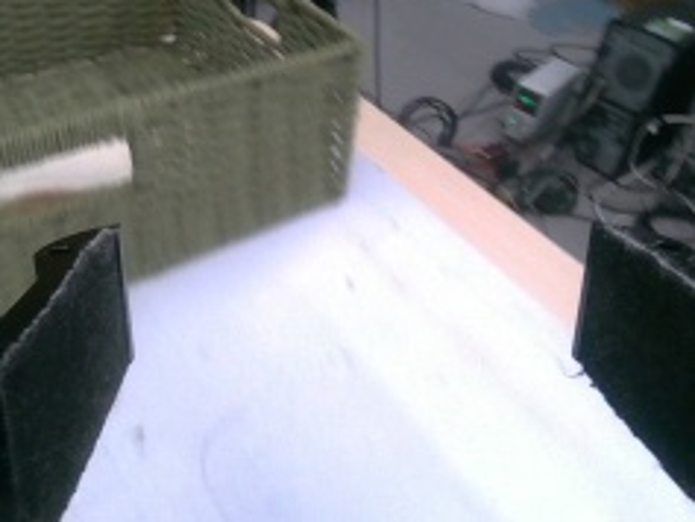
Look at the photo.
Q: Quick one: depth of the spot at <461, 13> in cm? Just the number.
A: 231.0
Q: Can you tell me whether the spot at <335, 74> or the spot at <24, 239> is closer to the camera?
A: spot at <24, 239>
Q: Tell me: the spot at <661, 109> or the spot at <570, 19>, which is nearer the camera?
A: spot at <661, 109>
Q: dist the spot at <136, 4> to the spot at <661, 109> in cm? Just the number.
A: 136.3
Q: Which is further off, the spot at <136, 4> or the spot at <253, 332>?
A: spot at <136, 4>
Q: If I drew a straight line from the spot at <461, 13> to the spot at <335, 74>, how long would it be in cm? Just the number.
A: 212.3
